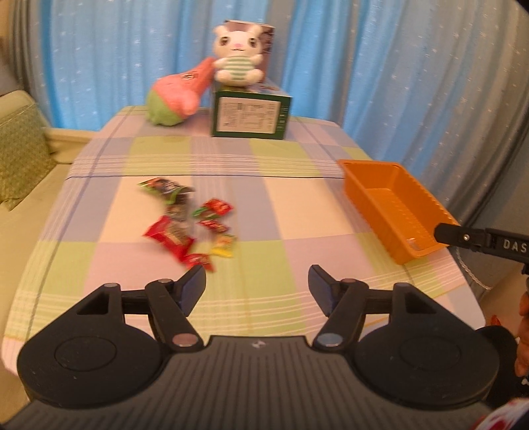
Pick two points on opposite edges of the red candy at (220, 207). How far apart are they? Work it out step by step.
True size ≈ 4.0 cm
Opposite edges: (208, 200), (228, 212)
Size in the image = √((228 − 208)² + (212 − 200)²) = 23 px
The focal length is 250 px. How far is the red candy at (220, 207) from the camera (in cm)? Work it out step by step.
Distance = focal length × true size / size in the image = 250 × 4.0 / 23 = 43.5 cm
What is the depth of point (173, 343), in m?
0.058
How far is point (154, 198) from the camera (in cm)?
41.7
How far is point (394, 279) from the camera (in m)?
0.361
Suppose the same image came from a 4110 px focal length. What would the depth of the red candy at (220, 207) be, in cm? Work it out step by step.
Distance = focal length × true size / size in the image = 4110 × 4.0 / 23 = 714.8 cm
